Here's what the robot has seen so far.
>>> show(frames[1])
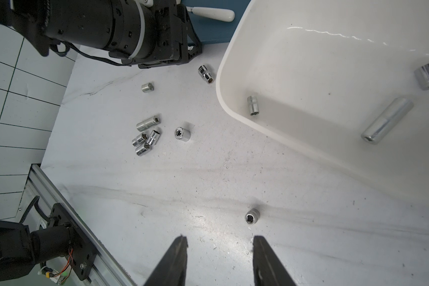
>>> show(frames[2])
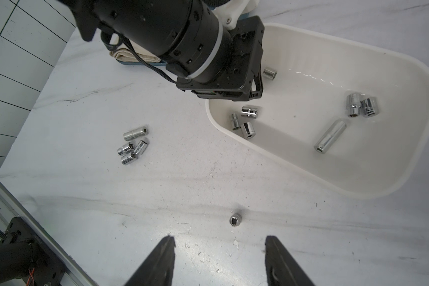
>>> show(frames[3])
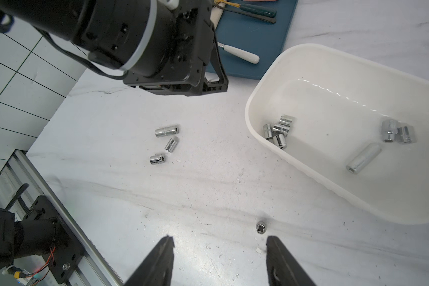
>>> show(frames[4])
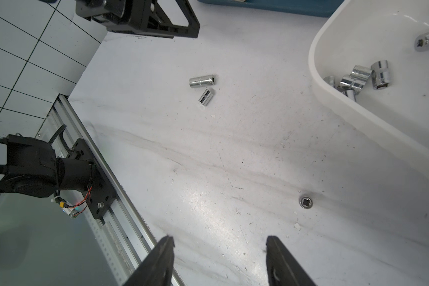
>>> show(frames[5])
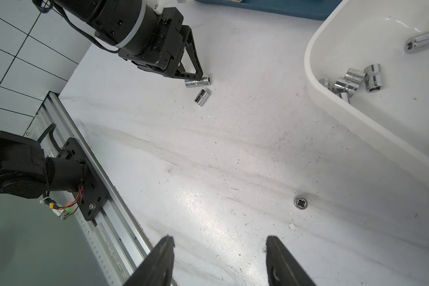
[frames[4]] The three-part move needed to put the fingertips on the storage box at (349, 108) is 13.3 cm right, 4.6 cm up and 11.2 cm forward.
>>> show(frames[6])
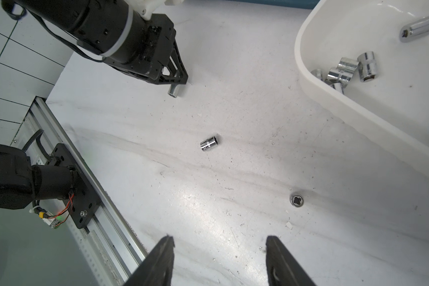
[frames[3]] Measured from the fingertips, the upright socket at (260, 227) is 17.5 cm away.
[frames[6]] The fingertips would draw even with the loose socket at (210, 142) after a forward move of 18.5 cm.
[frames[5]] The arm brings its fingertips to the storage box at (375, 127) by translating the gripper 14.5 cm right, 3.5 cm up and 8.9 cm forward.
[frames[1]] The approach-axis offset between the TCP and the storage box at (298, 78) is 18.5 cm.
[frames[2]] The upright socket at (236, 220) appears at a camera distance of 24.3 cm.
